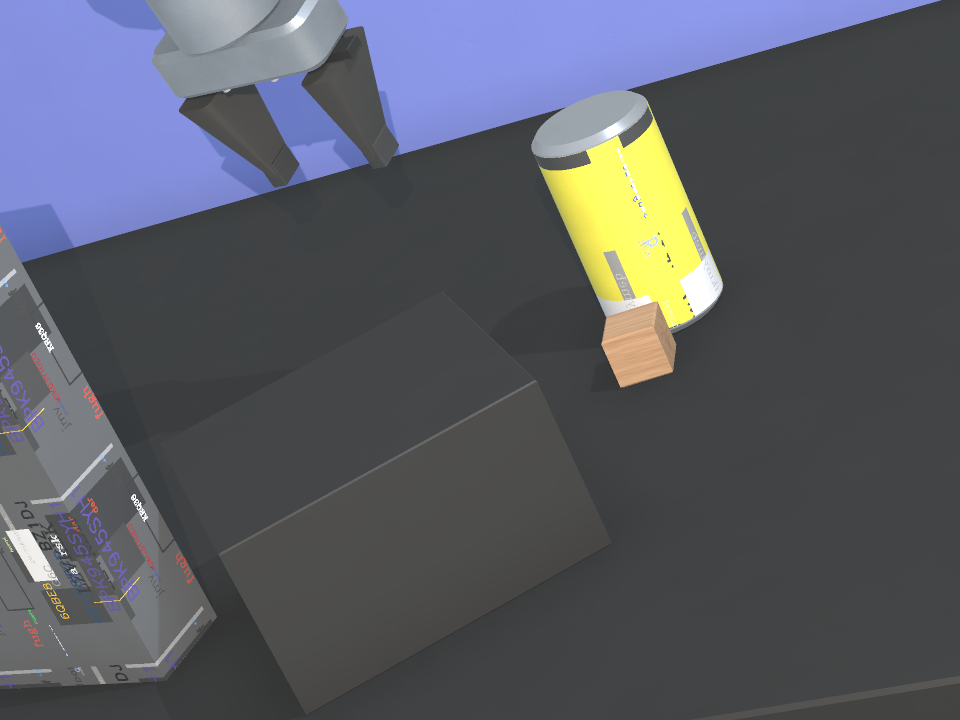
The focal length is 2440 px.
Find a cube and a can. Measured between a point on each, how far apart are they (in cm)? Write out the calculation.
Cube: at (639, 344), depth ~ 126.6 cm
Can: at (627, 208), depth ~ 127.7 cm
Offset across the image ~ 7.1 cm
Depth offset = 127.7 - 126.6 = 1.1 cm
Straight-line distance = sqrt(offset across the image**2 + depth offset**2) = sqrt(7.1**2 + 1.1**2) = 7.2 cm
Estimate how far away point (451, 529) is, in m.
1.117
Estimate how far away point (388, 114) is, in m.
1.728
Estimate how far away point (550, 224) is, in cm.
151.5
